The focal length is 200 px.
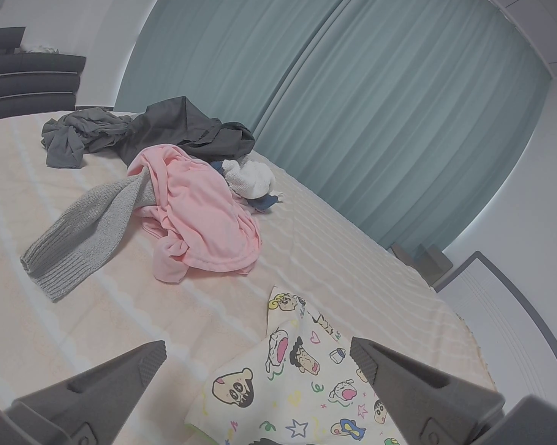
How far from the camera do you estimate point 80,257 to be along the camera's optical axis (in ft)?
0.52

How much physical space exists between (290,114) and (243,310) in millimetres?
1378

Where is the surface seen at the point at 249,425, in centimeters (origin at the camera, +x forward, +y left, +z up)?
(12.4, 2.2, -18.8)

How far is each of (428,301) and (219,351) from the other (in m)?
0.93

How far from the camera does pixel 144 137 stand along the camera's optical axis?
1.110ft

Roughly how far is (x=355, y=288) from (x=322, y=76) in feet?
4.40

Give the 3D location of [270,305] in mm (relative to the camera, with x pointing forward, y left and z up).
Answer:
(269, 11, -120)

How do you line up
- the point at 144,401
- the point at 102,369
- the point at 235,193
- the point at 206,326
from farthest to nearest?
the point at 235,193 > the point at 206,326 > the point at 144,401 > the point at 102,369

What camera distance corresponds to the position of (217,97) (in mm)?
1349

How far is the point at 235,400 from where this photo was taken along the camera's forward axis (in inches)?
5.25

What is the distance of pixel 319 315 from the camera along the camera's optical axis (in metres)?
0.31

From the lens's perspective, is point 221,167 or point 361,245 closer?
point 221,167

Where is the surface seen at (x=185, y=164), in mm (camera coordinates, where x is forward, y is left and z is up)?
(272, 138, 90)

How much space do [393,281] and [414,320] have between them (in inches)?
8.43

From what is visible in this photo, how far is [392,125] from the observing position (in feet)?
3.88

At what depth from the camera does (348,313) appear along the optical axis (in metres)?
0.40

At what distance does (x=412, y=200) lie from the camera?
1.31m

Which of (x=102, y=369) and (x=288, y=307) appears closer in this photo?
(x=102, y=369)

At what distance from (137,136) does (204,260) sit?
0.32 m

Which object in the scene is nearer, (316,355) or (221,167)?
(316,355)

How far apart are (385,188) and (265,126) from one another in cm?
95.0

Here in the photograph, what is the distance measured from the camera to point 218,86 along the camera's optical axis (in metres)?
1.32

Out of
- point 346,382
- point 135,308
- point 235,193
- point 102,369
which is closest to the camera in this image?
point 102,369
